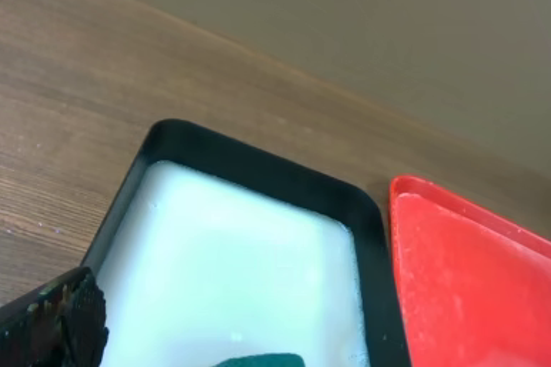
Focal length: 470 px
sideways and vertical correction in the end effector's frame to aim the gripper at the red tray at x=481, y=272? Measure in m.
Move the gripper 0.140 meters right and 0.247 meters down.

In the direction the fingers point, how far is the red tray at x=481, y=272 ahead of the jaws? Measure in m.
0.267 meters more.

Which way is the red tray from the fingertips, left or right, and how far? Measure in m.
Roughly 0.140 meters right for the red tray.

